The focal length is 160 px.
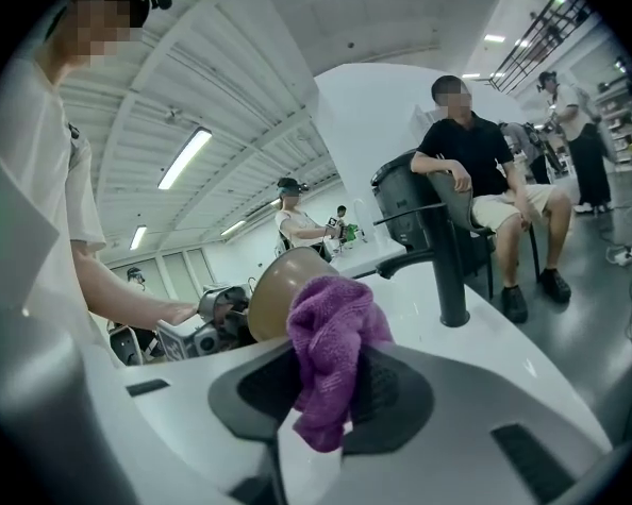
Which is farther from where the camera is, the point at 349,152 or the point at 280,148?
the point at 280,148

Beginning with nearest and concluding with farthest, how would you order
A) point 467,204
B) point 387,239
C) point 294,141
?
point 467,204
point 387,239
point 294,141

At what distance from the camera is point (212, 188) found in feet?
7.672

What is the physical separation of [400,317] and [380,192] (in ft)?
4.069

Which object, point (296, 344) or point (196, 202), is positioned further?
point (196, 202)

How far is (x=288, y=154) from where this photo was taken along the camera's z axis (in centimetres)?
268.4

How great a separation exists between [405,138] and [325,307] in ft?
7.634

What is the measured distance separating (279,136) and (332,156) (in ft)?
3.136

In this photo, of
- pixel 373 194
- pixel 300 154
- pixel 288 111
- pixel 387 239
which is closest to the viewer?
pixel 387 239

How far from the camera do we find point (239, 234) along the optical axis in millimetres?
4042

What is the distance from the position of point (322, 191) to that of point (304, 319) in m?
4.209

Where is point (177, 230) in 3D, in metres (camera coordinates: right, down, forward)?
(-3.124, -0.505, 2.970)

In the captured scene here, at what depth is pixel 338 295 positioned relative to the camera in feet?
0.292

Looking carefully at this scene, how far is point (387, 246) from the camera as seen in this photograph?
0.809 meters

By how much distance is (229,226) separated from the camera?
3.944 meters

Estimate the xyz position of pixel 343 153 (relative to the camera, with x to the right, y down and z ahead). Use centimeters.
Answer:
(27.0, -101.6, 147.9)

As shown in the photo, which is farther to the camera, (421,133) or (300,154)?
(300,154)

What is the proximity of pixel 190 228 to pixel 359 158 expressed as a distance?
3.928 metres

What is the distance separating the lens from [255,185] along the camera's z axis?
3.228 m

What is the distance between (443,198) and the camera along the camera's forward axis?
766 mm

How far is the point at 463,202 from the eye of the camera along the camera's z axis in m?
0.574

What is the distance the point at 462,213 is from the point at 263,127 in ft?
7.865

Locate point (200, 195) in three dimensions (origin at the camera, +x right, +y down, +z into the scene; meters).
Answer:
(-2.061, -1.022, 2.440)
